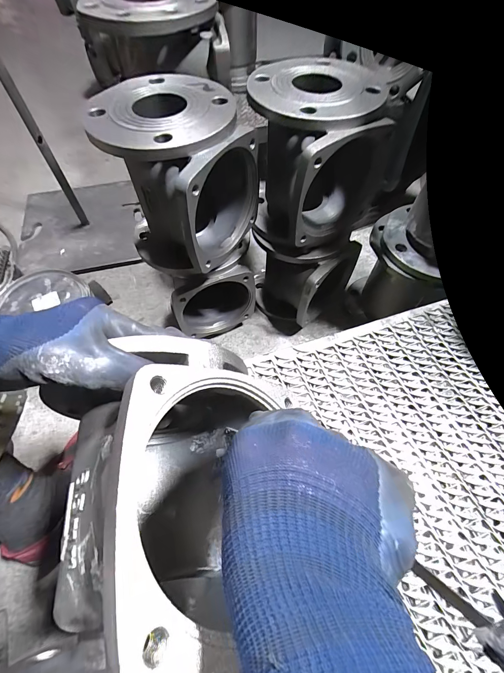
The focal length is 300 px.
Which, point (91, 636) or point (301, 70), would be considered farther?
point (91, 636)

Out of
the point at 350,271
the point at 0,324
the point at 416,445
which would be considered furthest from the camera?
the point at 350,271

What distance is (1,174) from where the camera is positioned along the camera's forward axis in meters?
0.893

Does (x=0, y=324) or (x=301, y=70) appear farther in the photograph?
(x=301, y=70)

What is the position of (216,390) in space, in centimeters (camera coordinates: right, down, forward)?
(-2.6, 4.0, 22.4)

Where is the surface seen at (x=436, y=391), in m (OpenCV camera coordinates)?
(0.236, 0.070, 0.387)

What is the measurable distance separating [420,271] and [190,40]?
0.454 metres

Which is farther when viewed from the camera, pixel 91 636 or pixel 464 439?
pixel 91 636

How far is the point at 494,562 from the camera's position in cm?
30.1

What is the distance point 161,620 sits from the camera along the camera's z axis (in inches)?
5.12

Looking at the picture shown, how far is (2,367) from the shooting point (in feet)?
0.635

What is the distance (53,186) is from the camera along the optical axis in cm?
86.4

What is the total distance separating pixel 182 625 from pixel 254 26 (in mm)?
1122

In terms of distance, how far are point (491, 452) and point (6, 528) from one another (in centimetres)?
60.8

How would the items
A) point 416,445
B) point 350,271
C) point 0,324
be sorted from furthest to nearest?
1. point 350,271
2. point 416,445
3. point 0,324

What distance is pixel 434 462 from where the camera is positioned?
34.7cm

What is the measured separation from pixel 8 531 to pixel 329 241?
2.042 ft

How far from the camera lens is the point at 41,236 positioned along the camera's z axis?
2.632 feet

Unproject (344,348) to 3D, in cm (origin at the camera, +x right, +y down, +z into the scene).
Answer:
(12.8, 1.7, 41.8)

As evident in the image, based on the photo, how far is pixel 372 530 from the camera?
12.4cm

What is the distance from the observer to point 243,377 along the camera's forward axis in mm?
233

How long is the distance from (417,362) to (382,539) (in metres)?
0.334

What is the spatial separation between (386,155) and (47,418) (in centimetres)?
71.3
